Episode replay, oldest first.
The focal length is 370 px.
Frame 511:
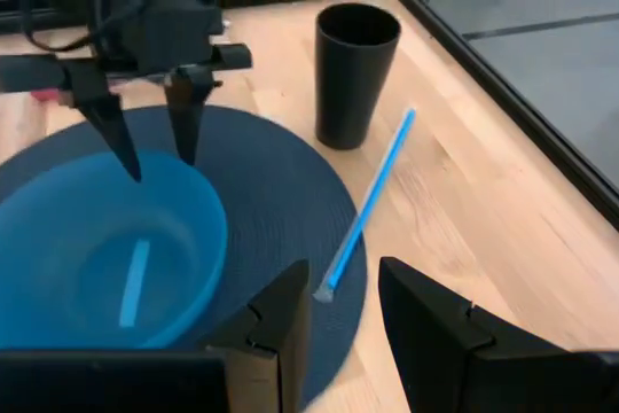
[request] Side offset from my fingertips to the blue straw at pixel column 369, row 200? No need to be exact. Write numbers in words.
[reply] Right: fifty-one millimetres
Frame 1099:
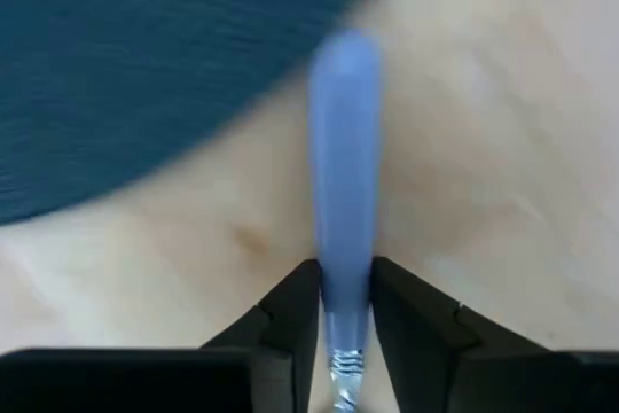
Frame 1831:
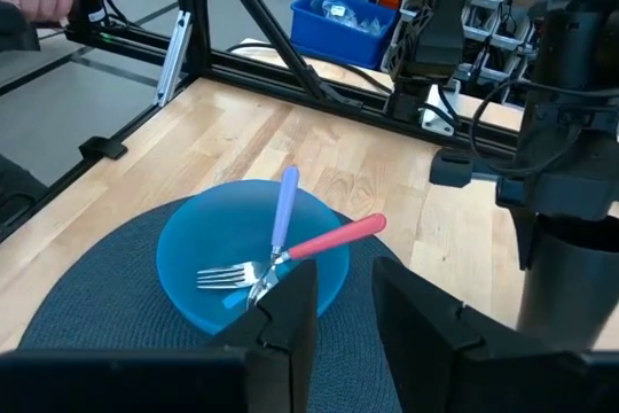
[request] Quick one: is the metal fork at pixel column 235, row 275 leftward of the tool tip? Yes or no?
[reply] Yes
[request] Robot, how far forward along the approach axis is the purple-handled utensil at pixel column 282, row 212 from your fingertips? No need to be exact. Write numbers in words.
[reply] Two hundred fifty-four millimetres
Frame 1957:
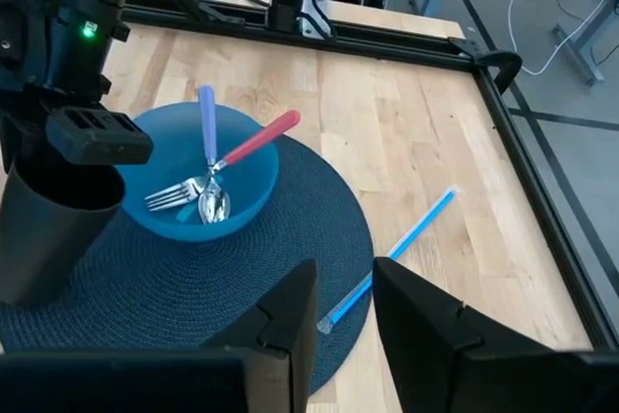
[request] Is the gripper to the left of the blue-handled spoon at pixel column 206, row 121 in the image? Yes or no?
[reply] No
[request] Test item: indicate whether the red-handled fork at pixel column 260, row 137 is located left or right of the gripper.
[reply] Left
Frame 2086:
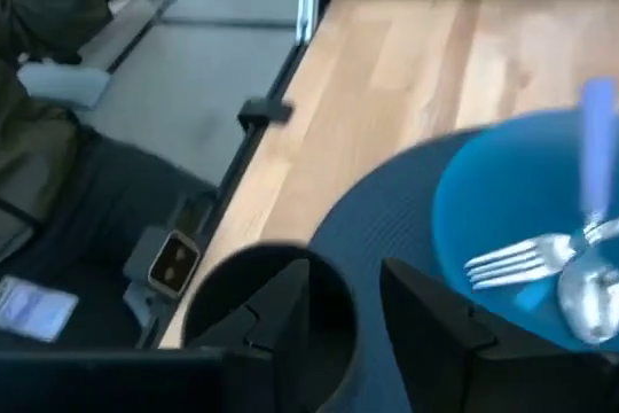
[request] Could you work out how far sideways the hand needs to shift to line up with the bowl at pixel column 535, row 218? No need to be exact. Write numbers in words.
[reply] Right: one hundred sixty millimetres
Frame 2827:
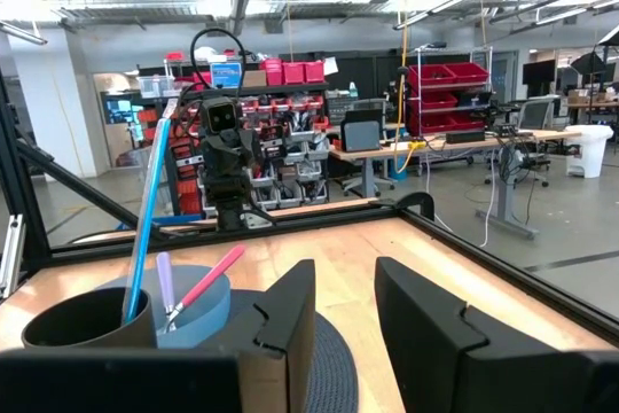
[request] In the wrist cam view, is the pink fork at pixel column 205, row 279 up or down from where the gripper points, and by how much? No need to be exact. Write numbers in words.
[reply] Down: one hundred seventy-four millimetres
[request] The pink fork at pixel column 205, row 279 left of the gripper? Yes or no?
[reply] Yes
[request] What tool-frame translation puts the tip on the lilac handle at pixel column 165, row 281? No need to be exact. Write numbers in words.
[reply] Left: one hundred eighty-three millimetres, down: one hundred eighty-five millimetres, forward: two hundred ninety-three millimetres
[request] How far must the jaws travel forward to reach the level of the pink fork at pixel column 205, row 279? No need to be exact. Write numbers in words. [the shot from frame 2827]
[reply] Two hundred eighty-one millimetres
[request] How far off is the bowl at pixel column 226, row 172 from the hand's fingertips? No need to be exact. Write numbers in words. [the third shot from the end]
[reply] Three hundred fifty-four millimetres
